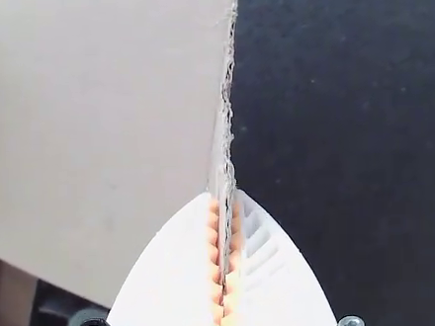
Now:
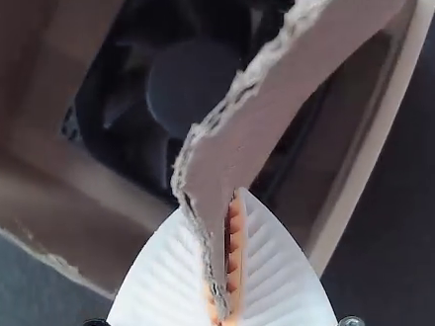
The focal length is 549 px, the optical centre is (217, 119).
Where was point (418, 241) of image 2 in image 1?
out of view
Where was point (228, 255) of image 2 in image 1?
moved
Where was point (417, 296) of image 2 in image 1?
out of view
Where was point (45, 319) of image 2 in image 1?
out of view
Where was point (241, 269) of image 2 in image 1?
moved
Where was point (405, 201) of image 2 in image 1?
out of view
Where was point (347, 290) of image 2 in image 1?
out of view
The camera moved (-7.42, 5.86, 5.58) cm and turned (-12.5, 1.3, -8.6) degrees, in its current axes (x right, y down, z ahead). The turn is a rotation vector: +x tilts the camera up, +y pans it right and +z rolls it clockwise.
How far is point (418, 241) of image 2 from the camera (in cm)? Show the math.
In image 1: out of view, so can't triangulate
Estimated depth ~ 23.7 cm
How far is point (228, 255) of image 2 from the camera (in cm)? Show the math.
In image 1: it moved, so can't triangulate
Estimated depth ~ 12.7 cm
